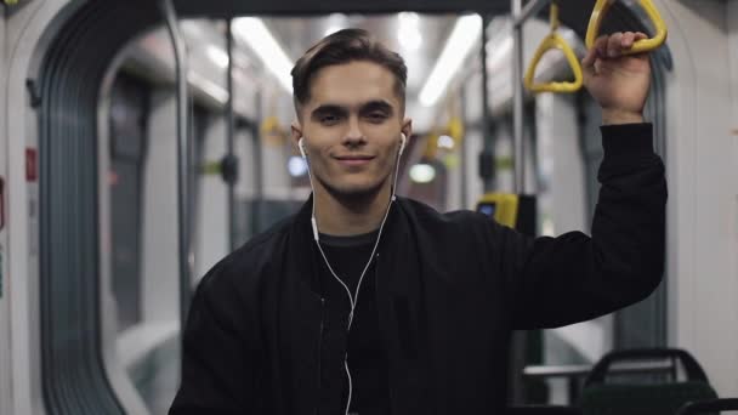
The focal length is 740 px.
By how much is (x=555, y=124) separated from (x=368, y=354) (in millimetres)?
4462

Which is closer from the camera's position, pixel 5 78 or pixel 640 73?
pixel 640 73

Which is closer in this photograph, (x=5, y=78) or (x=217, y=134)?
(x=5, y=78)

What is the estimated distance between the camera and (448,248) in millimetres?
1500

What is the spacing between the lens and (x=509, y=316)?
4.91 feet

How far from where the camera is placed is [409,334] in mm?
1421

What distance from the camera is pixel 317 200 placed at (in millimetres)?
1485

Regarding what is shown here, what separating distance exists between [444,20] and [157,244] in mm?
3147

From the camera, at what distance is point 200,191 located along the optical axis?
776cm

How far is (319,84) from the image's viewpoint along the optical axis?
1410 mm

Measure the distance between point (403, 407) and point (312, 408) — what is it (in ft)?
0.58

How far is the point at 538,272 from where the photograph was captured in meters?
1.42

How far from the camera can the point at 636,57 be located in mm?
1273

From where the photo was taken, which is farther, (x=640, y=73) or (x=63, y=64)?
(x=63, y=64)

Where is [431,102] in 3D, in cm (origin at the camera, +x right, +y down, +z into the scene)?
(67, -113, 793)

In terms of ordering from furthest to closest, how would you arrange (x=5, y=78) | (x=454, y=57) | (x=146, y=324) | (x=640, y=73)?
(x=146, y=324), (x=454, y=57), (x=5, y=78), (x=640, y=73)

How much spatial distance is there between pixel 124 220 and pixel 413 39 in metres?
2.97

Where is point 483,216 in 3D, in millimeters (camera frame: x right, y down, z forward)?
(242, 19, 1558)

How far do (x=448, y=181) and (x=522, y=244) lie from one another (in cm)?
771

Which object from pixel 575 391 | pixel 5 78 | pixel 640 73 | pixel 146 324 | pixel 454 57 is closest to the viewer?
pixel 640 73

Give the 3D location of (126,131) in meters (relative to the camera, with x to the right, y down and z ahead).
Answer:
(-1.95, -0.61, 5.95)

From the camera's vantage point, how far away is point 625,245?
1.27m

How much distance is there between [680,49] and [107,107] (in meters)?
2.32
